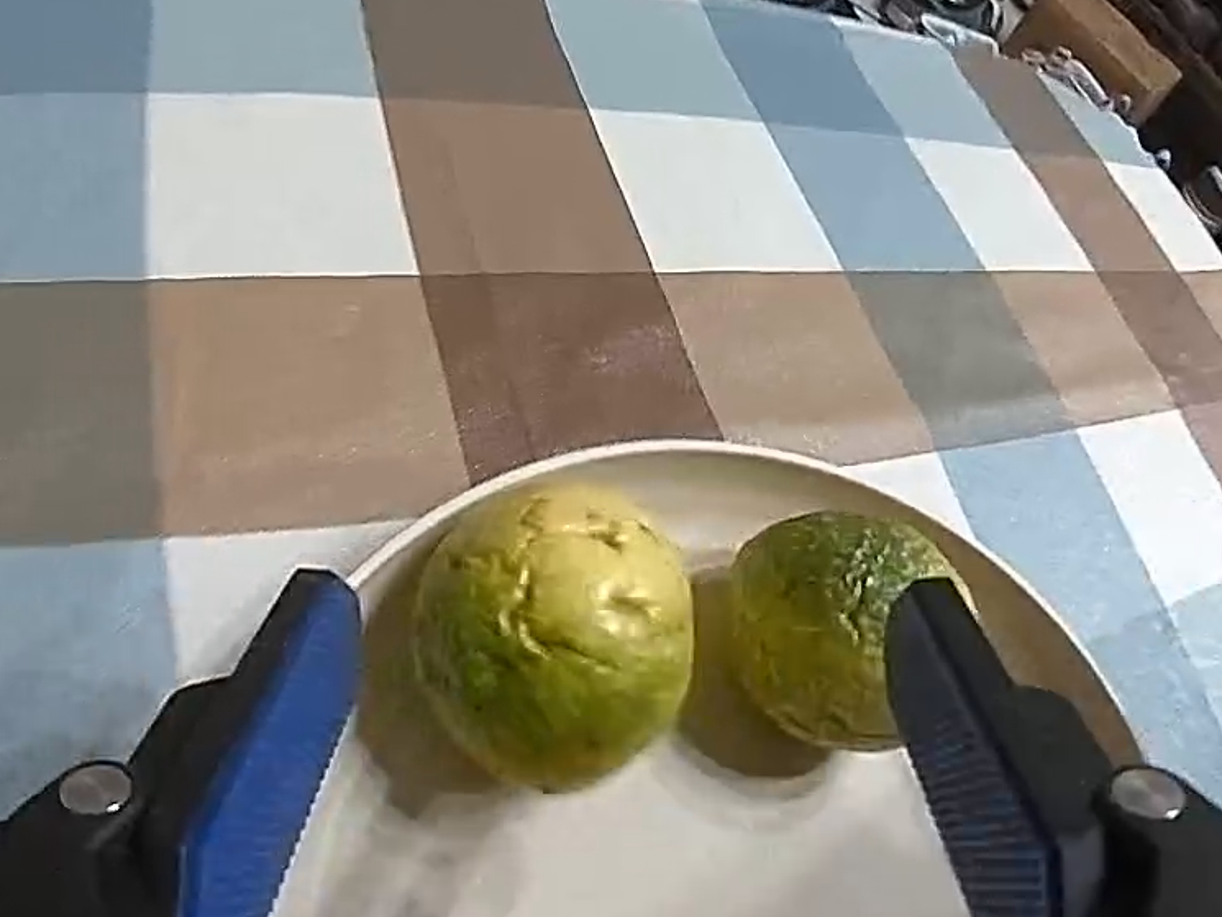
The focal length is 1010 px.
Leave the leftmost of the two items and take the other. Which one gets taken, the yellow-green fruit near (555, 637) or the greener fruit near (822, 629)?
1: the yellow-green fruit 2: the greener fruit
2

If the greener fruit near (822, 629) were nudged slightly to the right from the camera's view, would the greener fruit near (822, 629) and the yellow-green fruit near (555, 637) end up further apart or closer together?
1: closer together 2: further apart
2

